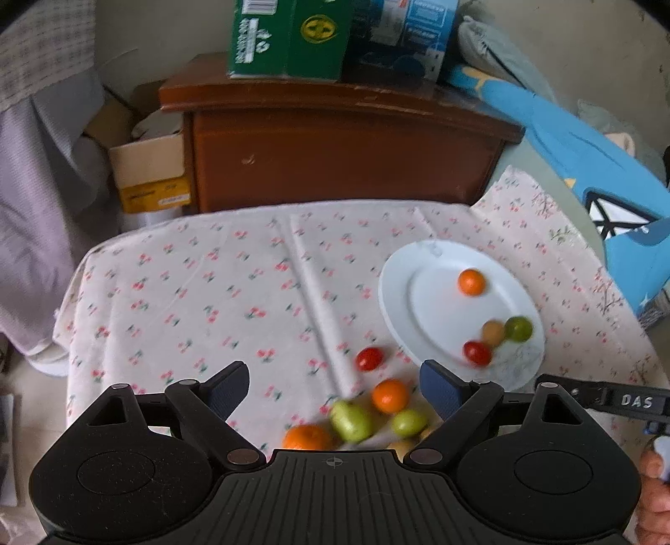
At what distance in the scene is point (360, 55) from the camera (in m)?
0.46

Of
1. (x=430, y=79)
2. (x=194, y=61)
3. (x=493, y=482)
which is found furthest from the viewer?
(x=430, y=79)

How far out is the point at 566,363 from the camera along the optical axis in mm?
293

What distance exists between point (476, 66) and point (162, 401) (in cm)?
67.9

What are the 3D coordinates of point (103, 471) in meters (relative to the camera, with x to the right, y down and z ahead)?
(-0.050, 0.039, 0.044)

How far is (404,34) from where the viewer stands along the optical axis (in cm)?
41.3

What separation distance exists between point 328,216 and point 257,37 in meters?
0.23

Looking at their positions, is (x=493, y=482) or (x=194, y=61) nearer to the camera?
(x=493, y=482)

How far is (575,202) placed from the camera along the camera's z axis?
31.9 centimetres

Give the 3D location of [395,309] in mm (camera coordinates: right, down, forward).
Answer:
(56, 19, 295)

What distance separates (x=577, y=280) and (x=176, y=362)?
0.48 metres

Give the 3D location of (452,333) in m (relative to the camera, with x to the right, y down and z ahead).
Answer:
(0.117, 0.044, 0.297)

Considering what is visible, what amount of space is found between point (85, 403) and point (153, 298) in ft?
0.41

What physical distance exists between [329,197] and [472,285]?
21.4cm

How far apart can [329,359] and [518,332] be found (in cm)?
19.8

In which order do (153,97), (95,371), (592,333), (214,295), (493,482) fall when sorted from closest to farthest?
(493,482) < (95,371) < (214,295) < (592,333) < (153,97)

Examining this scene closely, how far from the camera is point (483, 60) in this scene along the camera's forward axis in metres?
0.39

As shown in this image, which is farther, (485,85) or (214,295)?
(485,85)

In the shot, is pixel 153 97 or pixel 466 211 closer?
pixel 466 211

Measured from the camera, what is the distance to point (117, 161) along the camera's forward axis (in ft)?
1.18

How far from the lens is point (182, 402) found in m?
0.08

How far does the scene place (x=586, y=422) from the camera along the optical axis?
6.0 cm

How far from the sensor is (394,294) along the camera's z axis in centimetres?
30.8
